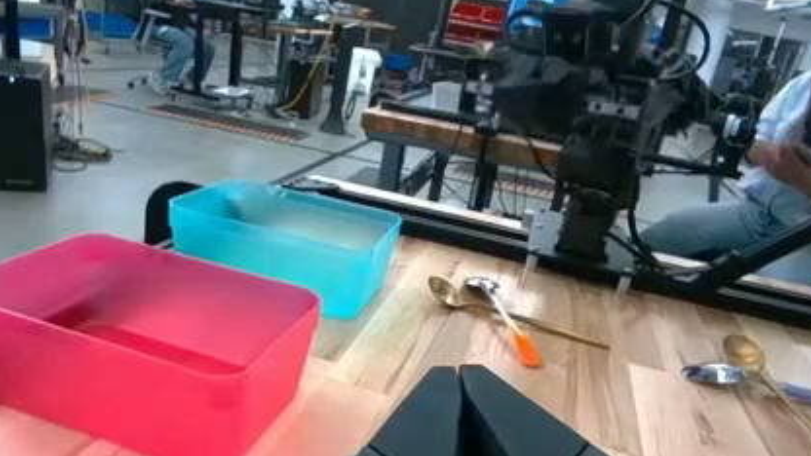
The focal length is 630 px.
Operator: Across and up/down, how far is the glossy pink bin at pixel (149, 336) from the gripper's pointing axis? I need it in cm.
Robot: left 19.6, down 13.3
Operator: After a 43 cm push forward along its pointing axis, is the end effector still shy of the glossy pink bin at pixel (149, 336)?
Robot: No
